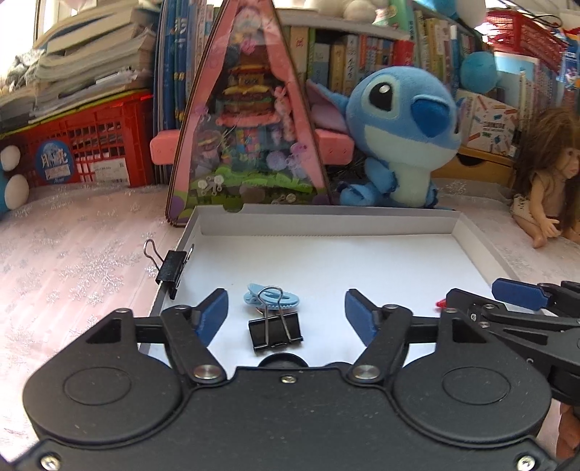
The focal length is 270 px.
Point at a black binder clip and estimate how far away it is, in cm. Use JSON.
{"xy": [278, 329], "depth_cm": 16.9}
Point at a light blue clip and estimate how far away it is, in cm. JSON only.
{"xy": [260, 296], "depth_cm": 18.0}
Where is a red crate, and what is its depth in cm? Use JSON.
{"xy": [103, 134], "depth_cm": 30.0}
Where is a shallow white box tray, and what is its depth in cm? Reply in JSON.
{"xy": [405, 257], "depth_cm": 25.6}
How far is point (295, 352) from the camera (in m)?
0.167
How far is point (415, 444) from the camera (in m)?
0.035
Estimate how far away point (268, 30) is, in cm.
18.4
